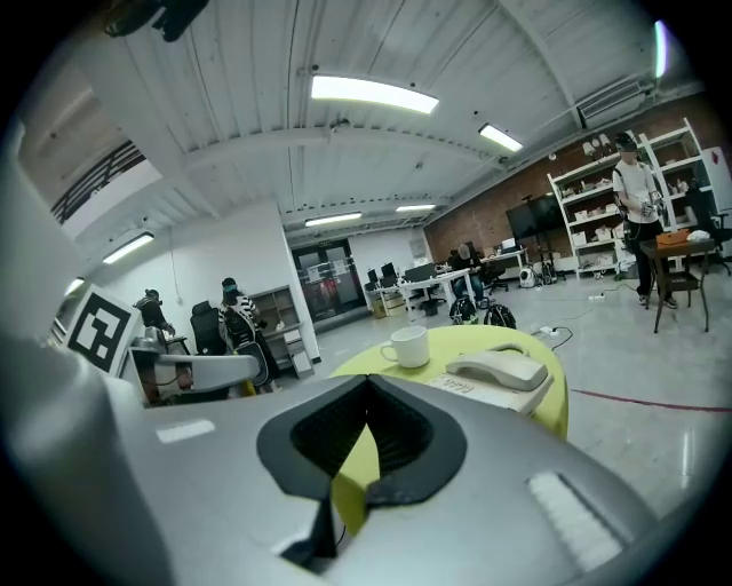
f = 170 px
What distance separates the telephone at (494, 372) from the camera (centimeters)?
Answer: Seen from the camera, the telephone at (494, 372) lies at a depth of 19.9 centimeters.
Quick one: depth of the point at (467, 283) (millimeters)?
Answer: From where the picture was taken, the point at (467, 283) is about 2431 millimeters away.
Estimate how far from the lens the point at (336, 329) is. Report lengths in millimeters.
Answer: In camera coordinates, the point at (336, 329) has a depth of 4360 millimeters.
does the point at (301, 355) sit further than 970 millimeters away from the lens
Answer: yes
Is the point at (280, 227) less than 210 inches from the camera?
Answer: yes
